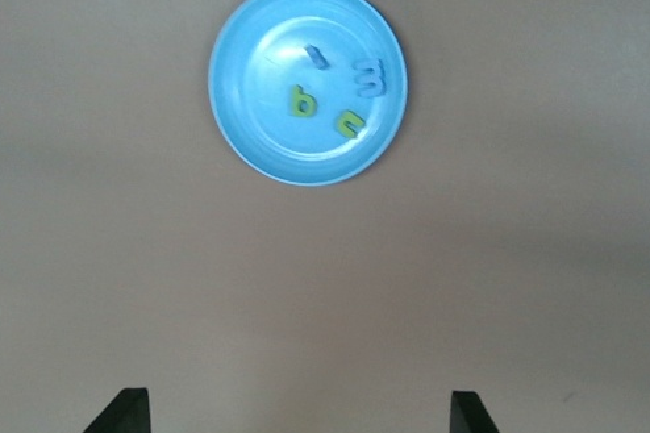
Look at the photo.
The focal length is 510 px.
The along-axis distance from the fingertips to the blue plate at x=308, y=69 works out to 14.9 inches.
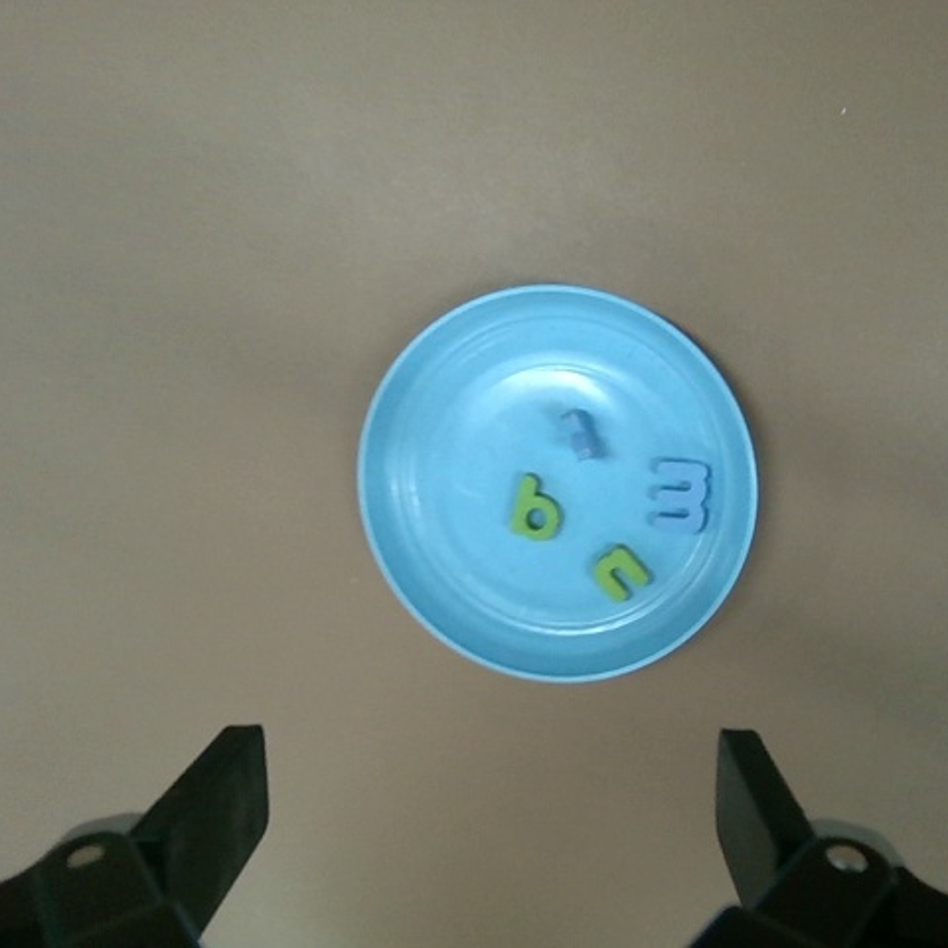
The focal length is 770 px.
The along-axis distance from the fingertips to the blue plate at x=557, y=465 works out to 9.3 inches.
